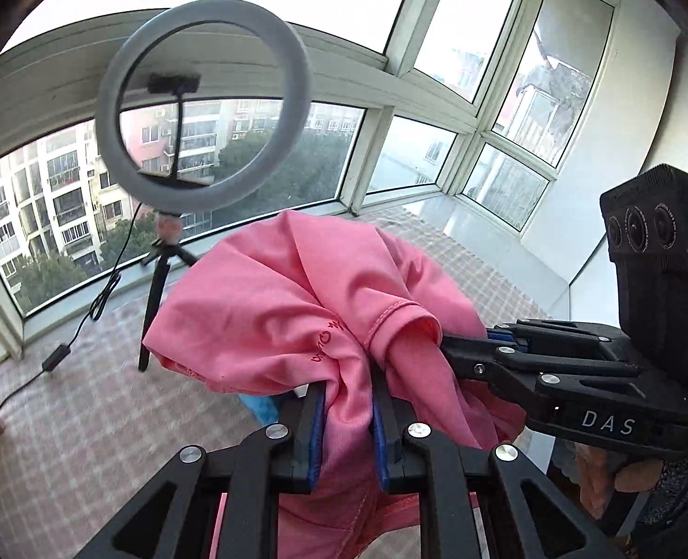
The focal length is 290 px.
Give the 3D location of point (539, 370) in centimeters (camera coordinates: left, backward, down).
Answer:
(-7.8, -9.1, 3.5)

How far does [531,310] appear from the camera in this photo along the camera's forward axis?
0.726 m

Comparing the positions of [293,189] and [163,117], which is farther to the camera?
[293,189]

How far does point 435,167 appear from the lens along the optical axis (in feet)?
3.933

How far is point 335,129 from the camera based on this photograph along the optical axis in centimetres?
65.2

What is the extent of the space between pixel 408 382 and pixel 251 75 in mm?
452

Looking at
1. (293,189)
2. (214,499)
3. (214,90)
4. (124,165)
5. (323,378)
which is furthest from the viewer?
(293,189)

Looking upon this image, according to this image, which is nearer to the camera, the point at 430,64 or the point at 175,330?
the point at 175,330

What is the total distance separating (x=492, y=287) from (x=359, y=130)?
22.56 inches

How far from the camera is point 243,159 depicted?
1.828 ft

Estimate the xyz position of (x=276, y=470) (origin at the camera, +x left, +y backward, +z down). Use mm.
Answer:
(19, -65, 52)

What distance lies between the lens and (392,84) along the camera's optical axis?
0.546 meters

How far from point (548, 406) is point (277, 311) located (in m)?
0.117

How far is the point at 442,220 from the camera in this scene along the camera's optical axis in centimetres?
102.4

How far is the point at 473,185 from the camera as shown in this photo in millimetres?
1304

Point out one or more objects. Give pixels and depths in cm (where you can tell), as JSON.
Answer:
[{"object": "black tripod", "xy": [157, 287], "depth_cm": 32.1}, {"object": "white-framed bay window", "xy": [400, 139]}]

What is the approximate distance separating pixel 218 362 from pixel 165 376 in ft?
0.965

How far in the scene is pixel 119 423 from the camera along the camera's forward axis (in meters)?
0.252
